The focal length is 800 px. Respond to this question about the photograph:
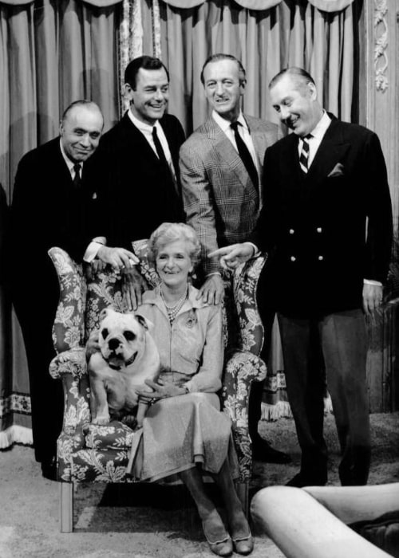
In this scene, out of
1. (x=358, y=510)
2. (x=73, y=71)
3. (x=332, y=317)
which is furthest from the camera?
(x=73, y=71)

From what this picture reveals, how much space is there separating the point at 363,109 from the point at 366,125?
8 cm

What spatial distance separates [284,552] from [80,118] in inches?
103

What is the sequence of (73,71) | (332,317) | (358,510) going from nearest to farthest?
(358,510)
(332,317)
(73,71)

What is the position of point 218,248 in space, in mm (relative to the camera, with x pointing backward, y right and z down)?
(-3424, 80, -132)

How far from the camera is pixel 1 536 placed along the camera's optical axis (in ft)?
9.75

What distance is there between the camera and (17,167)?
3711 millimetres

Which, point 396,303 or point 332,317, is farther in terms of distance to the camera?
point 396,303

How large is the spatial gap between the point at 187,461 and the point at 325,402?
1.41 meters

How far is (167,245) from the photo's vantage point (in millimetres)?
3082

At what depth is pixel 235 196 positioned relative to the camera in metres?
3.42

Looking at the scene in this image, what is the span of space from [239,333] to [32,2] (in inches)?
72.3

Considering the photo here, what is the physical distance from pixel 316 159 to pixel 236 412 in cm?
103

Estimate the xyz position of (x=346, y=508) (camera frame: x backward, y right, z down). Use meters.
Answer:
(-1.32, 0.24, 0.38)

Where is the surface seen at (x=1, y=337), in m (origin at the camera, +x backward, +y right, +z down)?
(-3.92, -0.97, 0.29)

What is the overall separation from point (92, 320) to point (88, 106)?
95 cm

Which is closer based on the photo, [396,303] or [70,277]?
[70,277]

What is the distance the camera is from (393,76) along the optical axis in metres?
3.87

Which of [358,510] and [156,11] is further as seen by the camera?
[156,11]

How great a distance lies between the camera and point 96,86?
12.4 ft

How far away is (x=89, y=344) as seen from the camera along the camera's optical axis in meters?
3.12

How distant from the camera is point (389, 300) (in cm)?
375

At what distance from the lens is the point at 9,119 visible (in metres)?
3.79
